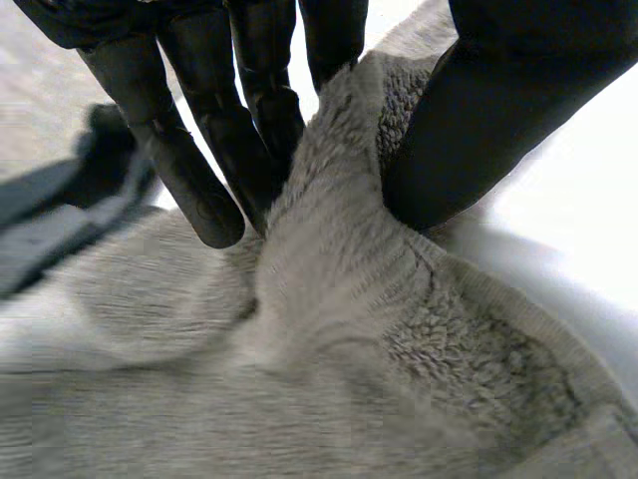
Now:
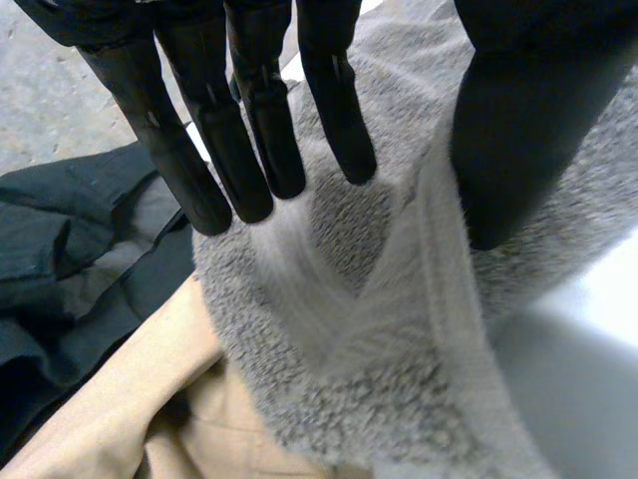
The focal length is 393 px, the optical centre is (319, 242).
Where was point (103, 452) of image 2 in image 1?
out of view
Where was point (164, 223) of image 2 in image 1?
[9, 282]
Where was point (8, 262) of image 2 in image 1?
out of view
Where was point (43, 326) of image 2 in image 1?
out of view
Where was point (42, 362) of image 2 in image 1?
out of view
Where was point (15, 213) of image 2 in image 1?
out of view
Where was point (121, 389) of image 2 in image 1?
out of view
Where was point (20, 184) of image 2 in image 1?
out of view
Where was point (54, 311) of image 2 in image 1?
out of view
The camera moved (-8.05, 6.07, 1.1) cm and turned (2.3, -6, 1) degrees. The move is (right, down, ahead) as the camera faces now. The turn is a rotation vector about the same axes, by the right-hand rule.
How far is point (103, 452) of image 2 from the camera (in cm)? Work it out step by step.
In image 1: out of view, so can't triangulate
Estimated depth ~ 16.1 cm
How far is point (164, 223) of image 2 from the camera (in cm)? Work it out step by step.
In image 1: (9, 282)
Lens distortion: small
Corrected for the turn = (9, 282) rotated by (-2.3, 6, -1) degrees = (70, 299)
Shift in x = 70 - 164 = -94 px
Pixels from centre = 70 - 319 = -249 px
Depth = (focal length * move right - pixels from centre * move ahead) / shift = (393 * (-8.05) - (-249) * 1.1) / (-94) = (-3163.65 - (-273.9)) / (-94) = -2889.75 / (-94) = 30.7 cm
